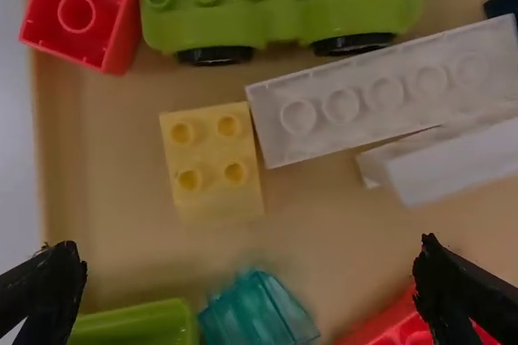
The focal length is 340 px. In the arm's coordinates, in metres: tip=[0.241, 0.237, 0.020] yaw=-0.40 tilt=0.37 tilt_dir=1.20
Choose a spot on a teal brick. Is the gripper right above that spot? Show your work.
Teal brick: at (260, 310)
Spot straight below the gripper: (247, 222)
Offset right in the picture ~ 0.005 m
Offset up in the picture ~ -0.040 m
Picture right, in the arm's axes = (cos(yaw), sin(yaw)) = (cos(-0.40), sin(-0.40)) = (0.921, -0.389)
Picture up, in the arm's axes = (-sin(yaw), cos(yaw)) = (0.389, 0.921)
Move = offset right * picture right + offset up * picture up = 0.005 * (0.921, -0.389) + (-0.040) * (0.389, 0.921) = (-0.011, -0.039) m
Target = tip + move = (0.241, 0.237) + (-0.011, -0.039) = (0.230, 0.198) m
Distance to move = sqrt((-0.011)**2 + (-0.039)**2) = 0.041 m
Lined up (within 0.02 m)? 0.041 >= 0.02, so no
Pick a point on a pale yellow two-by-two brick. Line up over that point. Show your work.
Pale yellow two-by-two brick: at (213, 160)
Spot straight below the gripper: (247, 222)
Offset right in the picture ~ -0.012 m
Offset up in the picture ~ 0.024 m
Picture right, in the arm's axes = (cos(yaw), sin(yaw)) = (cos(-0.40), sin(-0.40)) = (0.921, -0.389)
Picture up, in the arm's axes = (-sin(yaw), cos(yaw)) = (0.389, 0.921)
Move = offset right * picture right + offset up * picture up = -0.012 * (0.921, -0.389) + 0.024 * (0.389, 0.921) = (-0.002, 0.027) m
Target = tip + move = (0.241, 0.237) + (-0.002, 0.027) = (0.239, 0.264) m
Distance to move = sqrt((-0.002)**2 + 0.027**2) = 0.027 m
Lined up to begin with (within 0.02 m)? 0.027 >= 0.02, so no
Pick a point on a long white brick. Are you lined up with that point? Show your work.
Long white brick: at (377, 90)
Spot straight below the gripper: (247, 222)
Offset right in the picture ~ 0.048 m
Offset up in the picture ~ 0.048 m
Picture right, in the arm's axes = (cos(yaw), sin(yaw)) = (cos(-0.40), sin(-0.40)) = (0.921, -0.389)
Picture up, in the arm's axes = (-sin(yaw), cos(yaw)) = (0.389, 0.921)
Move = offset right * picture right + offset up * picture up = 0.048 * (0.921, -0.389) + 0.048 * (0.389, 0.921) = (0.063, 0.026) m
Target = tip + move = (0.241, 0.237) + (0.063, 0.026) = (0.304, 0.263) m
Distance to move = sqrt(0.063**2 + 0.026**2) = 0.068 m
Lined up (within 0.02 m)? 0.068 >= 0.02, so no
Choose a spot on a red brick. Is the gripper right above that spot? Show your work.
Red brick: at (80, 13)
Spot straight below the gripper: (247, 222)
Offset right in the picture ~ -0.061 m
Offset up in the picture ~ 0.077 m
Picture right, in the arm's axes = (cos(yaw), sin(yaw)) = (cos(-0.40), sin(-0.40)) = (0.921, -0.389)
Picture up, in the arm's axes = (-sin(yaw), cos(yaw)) = (0.389, 0.921)
Move = offset right * picture right + offset up * picture up = -0.061 * (0.921, -0.389) + 0.077 * (0.389, 0.921) = (-0.026, 0.095) m
Target = tip + move = (0.241, 0.237) + (-0.026, 0.095) = (0.215, 0.332) m
Distance to move = sqrt((-0.026)**2 + 0.095**2) = 0.098 m
Lined up (within 0.02 m)? 0.098 >= 0.02, so no
